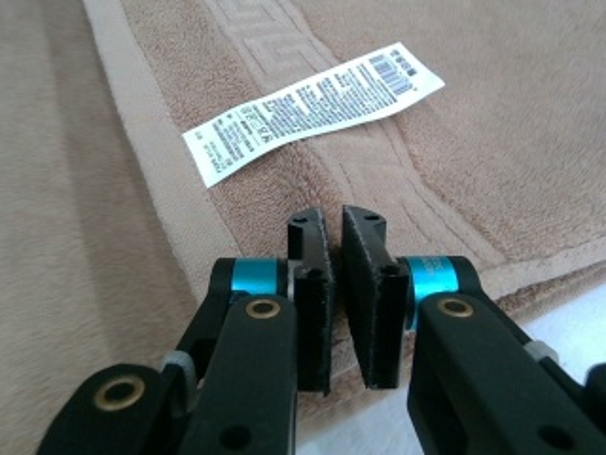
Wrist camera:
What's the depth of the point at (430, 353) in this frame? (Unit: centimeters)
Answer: 6.6 centimeters
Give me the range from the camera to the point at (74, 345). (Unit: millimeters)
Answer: 152 millimeters
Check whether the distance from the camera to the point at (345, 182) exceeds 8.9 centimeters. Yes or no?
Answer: Yes
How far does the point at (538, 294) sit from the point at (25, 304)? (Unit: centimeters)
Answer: 19.2 centimeters
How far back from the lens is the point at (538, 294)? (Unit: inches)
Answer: 5.4 inches
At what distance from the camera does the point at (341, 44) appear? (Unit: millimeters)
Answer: 221 millimeters
